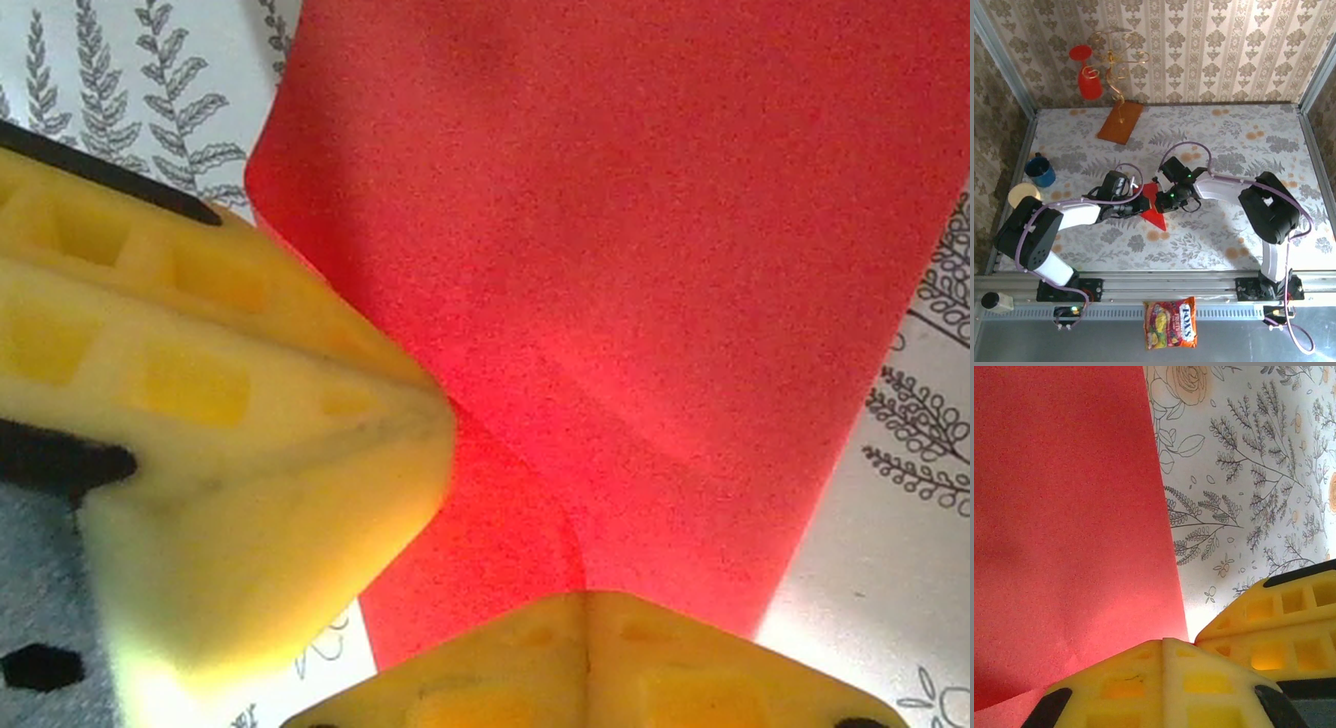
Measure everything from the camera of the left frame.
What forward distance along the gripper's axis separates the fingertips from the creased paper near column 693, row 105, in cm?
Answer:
3cm.
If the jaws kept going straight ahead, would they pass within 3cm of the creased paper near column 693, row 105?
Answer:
No.
